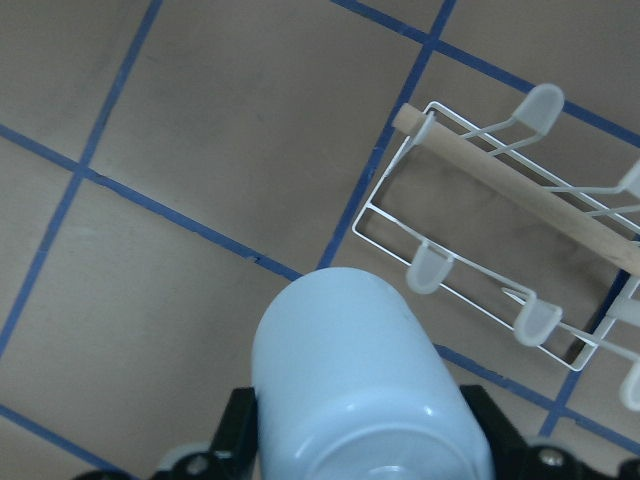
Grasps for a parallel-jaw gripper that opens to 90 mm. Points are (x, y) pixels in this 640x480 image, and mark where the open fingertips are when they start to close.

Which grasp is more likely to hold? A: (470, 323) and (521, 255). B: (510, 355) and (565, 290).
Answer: B

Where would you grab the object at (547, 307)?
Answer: [[508, 305], [558, 335]]

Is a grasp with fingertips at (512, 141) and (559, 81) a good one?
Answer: Yes

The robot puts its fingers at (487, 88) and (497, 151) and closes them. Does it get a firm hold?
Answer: No

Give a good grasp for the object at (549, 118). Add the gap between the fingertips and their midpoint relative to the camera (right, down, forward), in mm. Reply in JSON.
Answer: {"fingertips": [[513, 93], [559, 131]], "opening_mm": 51, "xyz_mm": [179, -106, 392]}

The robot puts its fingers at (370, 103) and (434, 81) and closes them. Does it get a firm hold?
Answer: No

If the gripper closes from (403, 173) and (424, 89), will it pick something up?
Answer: Yes

